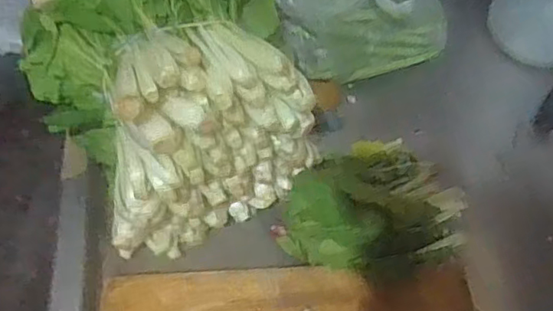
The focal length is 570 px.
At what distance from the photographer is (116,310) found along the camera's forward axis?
1.661ft

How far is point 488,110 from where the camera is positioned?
0.724 meters

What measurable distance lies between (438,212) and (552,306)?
154mm

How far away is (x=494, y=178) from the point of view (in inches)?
25.79

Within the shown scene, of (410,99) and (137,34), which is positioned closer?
(137,34)

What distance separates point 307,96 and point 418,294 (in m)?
0.211

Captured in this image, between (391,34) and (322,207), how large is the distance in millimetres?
263

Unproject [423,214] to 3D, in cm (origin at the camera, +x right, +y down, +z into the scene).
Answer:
(14.4, 5.8, 54.8)

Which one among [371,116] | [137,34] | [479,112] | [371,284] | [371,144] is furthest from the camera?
[371,116]

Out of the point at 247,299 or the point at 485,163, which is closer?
the point at 247,299

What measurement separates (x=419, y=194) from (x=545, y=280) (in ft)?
0.560

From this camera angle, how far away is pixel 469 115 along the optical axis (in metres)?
0.736

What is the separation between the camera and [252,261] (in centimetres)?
62.1

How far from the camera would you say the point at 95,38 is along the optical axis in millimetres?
499

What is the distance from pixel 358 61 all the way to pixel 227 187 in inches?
9.85

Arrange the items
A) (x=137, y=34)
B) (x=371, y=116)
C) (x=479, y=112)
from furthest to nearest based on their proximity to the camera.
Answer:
(x=371, y=116)
(x=479, y=112)
(x=137, y=34)

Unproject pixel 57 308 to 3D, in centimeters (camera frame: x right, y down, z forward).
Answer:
(-19.1, 13.3, 51.4)

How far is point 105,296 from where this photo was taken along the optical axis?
520mm

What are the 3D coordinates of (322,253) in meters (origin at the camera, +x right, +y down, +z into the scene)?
(0.043, 0.092, 0.533)

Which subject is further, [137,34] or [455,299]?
[455,299]

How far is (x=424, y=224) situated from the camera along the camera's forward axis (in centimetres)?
54.7

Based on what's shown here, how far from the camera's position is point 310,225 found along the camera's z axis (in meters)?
0.537

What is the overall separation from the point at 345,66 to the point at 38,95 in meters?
0.330
